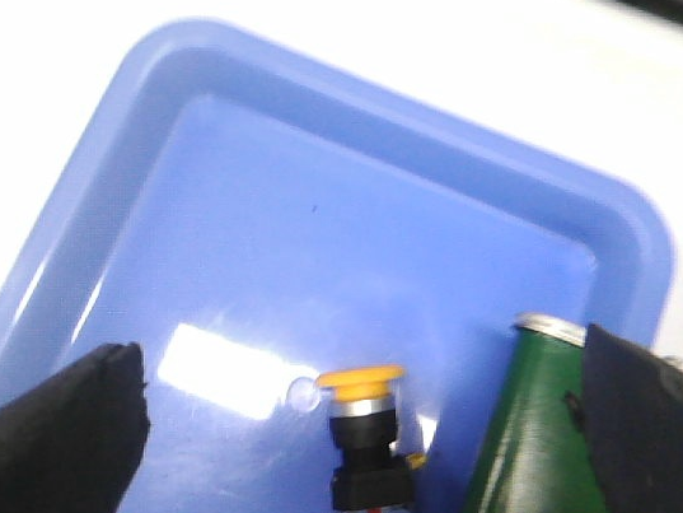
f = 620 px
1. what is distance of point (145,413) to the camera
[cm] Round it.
About 11 cm.
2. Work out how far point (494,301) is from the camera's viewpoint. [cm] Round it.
It's roughly 29 cm from the lens.
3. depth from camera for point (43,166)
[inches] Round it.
Looks like 11 in.
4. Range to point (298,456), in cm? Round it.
Its depth is about 27 cm.
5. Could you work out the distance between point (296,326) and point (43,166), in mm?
They're about 137 mm apart.
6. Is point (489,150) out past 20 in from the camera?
No
